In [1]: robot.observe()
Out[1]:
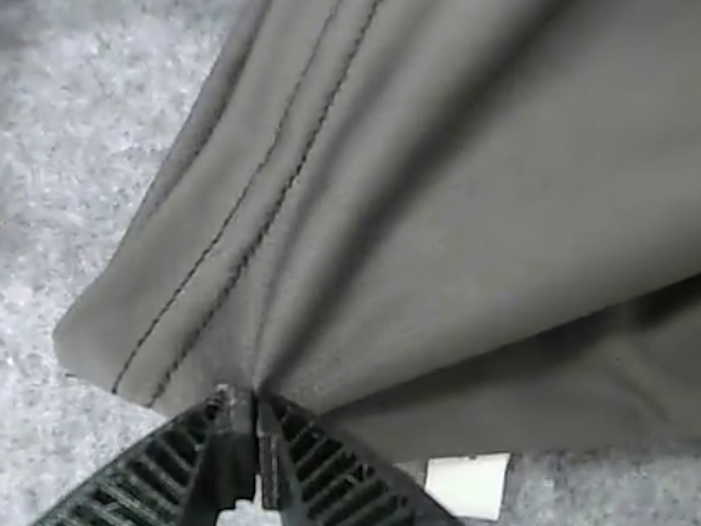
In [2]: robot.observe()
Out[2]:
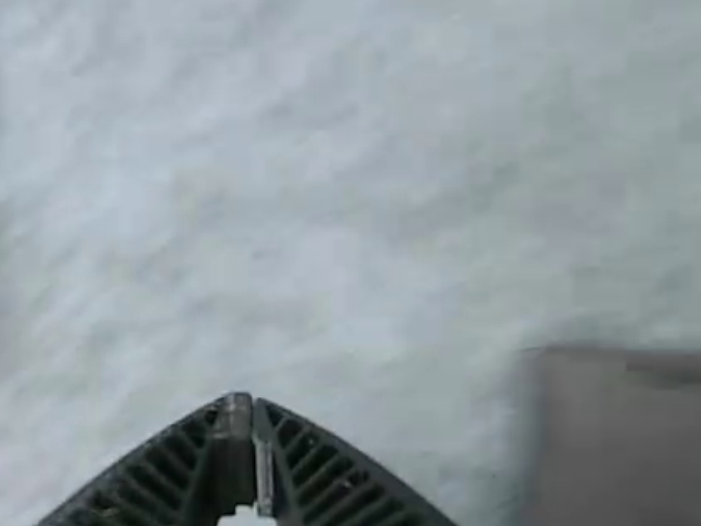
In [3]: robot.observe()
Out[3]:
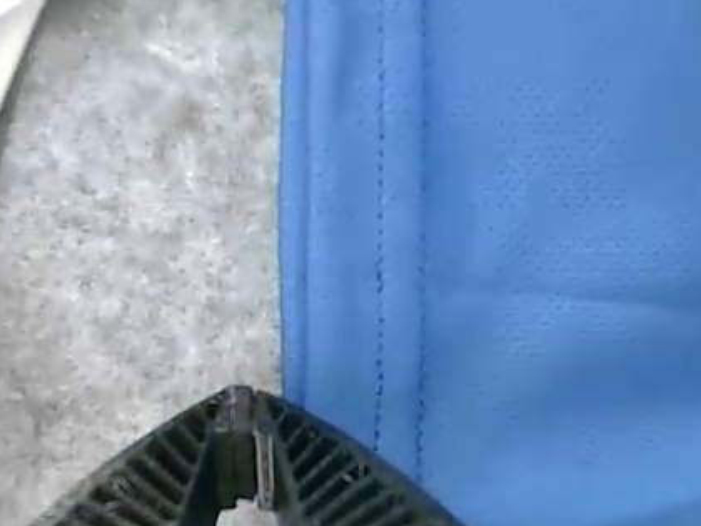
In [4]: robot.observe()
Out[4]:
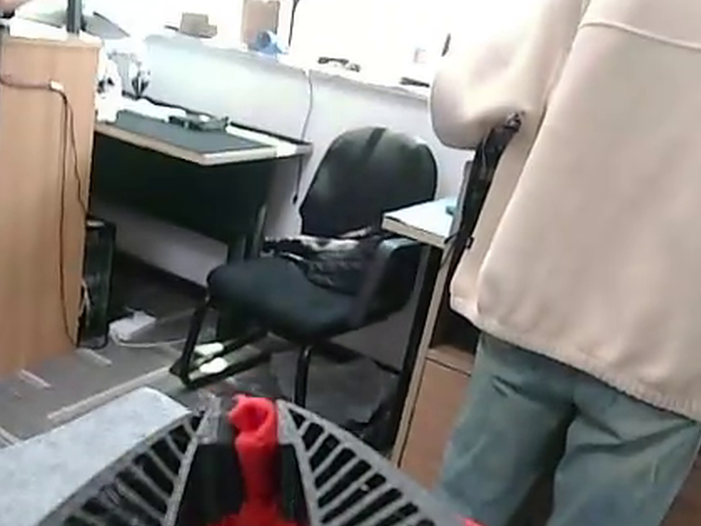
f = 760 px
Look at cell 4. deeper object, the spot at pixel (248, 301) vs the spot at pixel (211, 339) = spot at pixel (211, 339)
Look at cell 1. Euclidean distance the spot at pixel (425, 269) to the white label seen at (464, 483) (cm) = 4.3
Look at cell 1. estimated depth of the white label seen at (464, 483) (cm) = 14.6
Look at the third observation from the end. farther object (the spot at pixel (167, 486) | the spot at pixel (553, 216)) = spot at pixel (553, 216)
